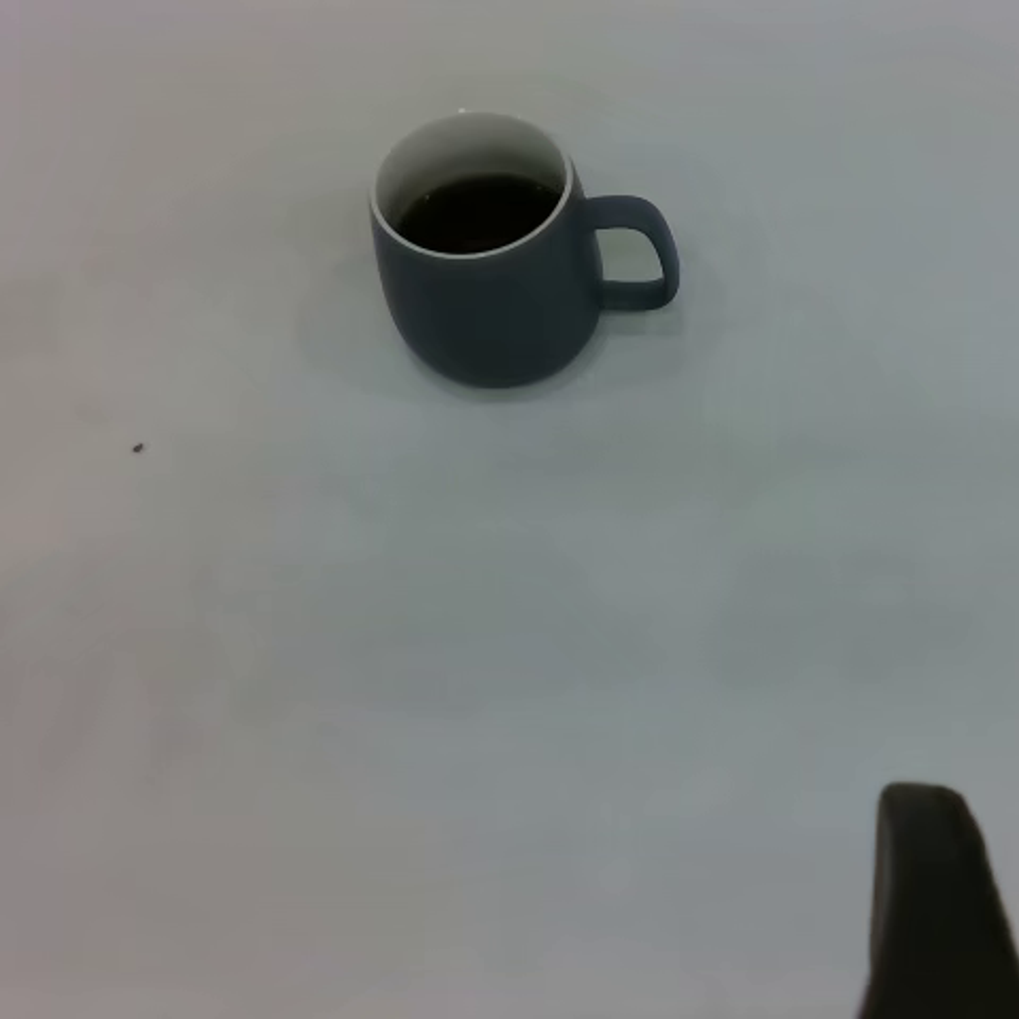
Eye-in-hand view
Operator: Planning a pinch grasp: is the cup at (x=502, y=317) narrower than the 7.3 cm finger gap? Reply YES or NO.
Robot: NO
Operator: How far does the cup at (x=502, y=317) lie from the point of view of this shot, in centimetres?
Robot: 52.7
